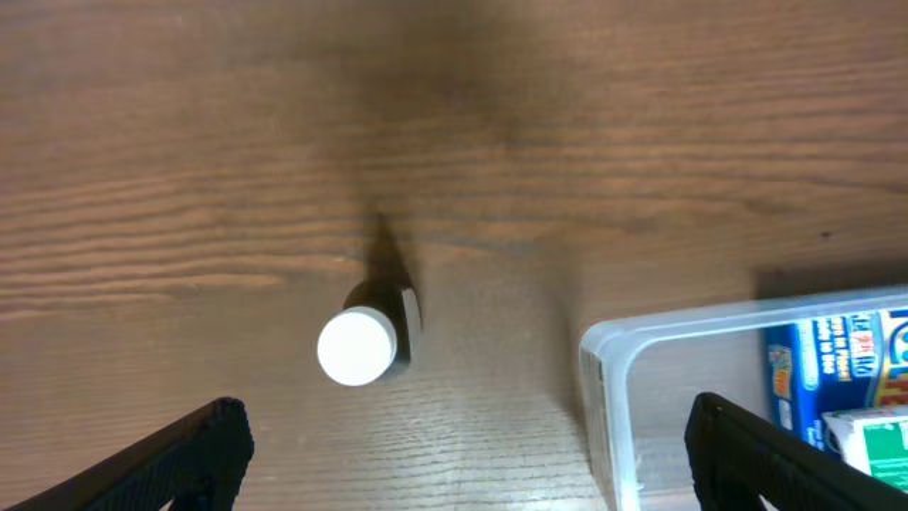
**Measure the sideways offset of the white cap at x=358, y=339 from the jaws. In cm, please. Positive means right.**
-3.9

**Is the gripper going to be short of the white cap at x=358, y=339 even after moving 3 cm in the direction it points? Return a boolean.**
true

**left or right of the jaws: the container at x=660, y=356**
right

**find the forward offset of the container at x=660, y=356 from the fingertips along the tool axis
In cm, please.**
16.6

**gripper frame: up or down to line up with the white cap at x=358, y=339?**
down

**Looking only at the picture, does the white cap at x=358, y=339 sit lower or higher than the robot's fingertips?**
higher

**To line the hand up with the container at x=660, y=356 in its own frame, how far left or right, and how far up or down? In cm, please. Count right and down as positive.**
13.0, 11.5

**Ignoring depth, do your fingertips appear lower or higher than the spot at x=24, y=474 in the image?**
higher

